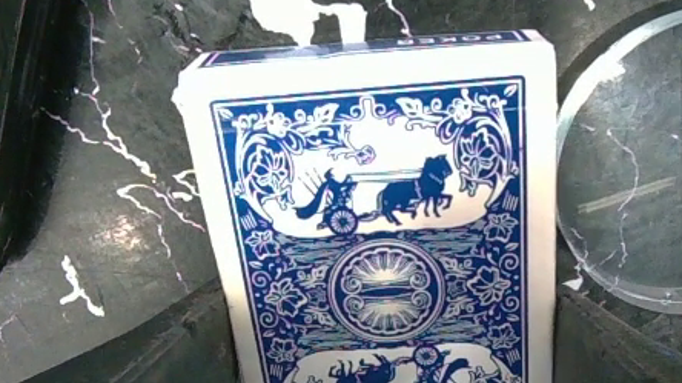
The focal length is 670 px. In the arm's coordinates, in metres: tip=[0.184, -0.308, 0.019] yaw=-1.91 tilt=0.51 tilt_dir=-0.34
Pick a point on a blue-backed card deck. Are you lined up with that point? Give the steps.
Blue-backed card deck: pixel (372, 145)
Spot straight below the gripper: (392, 299)
Gap right in the picture ≈ -0.003 m
Gap up in the picture ≈ 0.044 m
Picture right, in the arm's axes = (cos(yaw), sin(yaw)) = (cos(-1.91), sin(-1.91)) = (-0.333, -0.943)
Picture up, in the arm's axes = (-sin(yaw), cos(yaw)) = (0.943, -0.333)
Move = gap right * picture right + gap up * picture up = -0.003 * (-0.333, -0.943) + 0.044 * (0.943, -0.333) = (0.042, -0.012) m
Goal = tip + move = (0.184, -0.308) + (0.042, -0.012) = (0.226, -0.320) m
Distance to move = sqrt(0.042^2 + (-0.012)^2) = 0.044 m
Lined up (within 0.02 m)? 0.044 >= 0.02, so no
